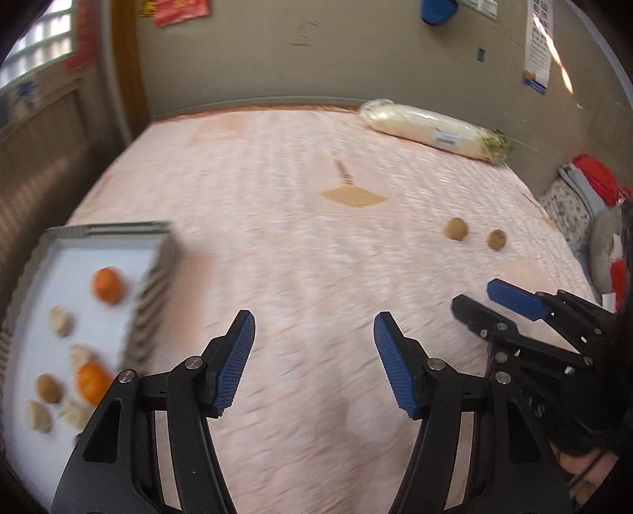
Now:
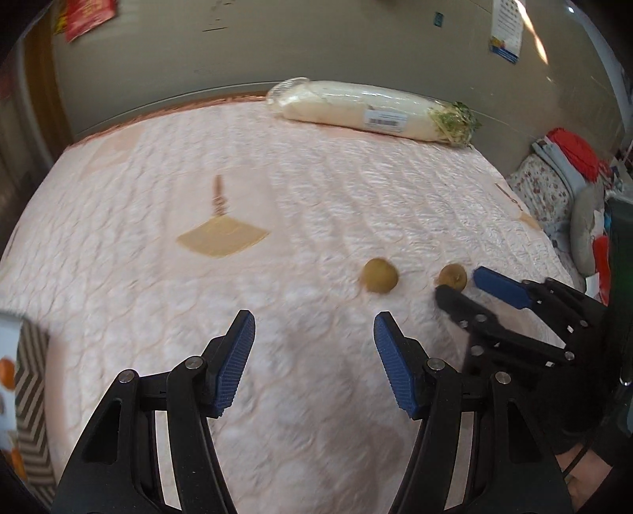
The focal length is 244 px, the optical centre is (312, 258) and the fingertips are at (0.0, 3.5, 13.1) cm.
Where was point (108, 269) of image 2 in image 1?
[260, 206]
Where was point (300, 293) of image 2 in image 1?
[412, 233]
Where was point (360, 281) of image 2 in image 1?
[445, 232]
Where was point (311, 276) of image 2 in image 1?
[417, 224]
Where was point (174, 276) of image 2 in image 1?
[326, 214]
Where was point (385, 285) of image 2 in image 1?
[461, 234]
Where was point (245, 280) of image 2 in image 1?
[378, 222]
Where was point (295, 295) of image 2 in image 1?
[410, 233]
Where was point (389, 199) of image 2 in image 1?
[453, 192]
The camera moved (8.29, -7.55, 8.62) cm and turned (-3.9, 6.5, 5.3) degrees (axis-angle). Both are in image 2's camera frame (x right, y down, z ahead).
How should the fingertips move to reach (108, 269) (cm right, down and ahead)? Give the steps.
In image 1: (260, 206)
Lens distortion: too large to triangulate
Estimated depth ≈ 15.4 cm
Right of the camera ≈ -17.4 cm
Down from the camera ≈ 0.9 cm
From the fingertips = (right, down, depth) - fingertips = (-17.4, 0.9, 15.4) - (0.0, 3.5, 13.1) = (-17.4, -2.6, 2.3) cm
If I closed now, would that point be between the fingertips? no
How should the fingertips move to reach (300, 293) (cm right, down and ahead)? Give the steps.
In image 1: (412, 233)
Lens distortion: small
Corrected for the turn = (412, 233) rotated by (3.9, -6.5, -5.3) degrees = (378, 210)
Disparity in y = 210 - 293 = -83 px
Pixels from centre = 210 - 258 = -48 px
Depth = (focal length * move down - pixels from centre * move ahead) / disparity = (244 * (-7.55) - (-48) * 8.62) / (-83) = (-1842.2 - (-413.76)) / (-83) = -1428.44 / (-83) = 17.2 cm
Right of the camera = (x - centre x) * depth / focal length = (300 - 312) * 17.2 / 244 = -0.8 cm
Down from the camera = (y - centre y) * depth / focal length = (293 - 258) * 17.2 / 244 = 2.5 cm
From the fingertips = (right, down, depth) - fingertips = (-0.8, 2.5, 17.2) - (0.0, 3.5, 13.1) = (-0.8, -1.0, 4.1) cm
If I closed now, would that point be between the fingertips? no
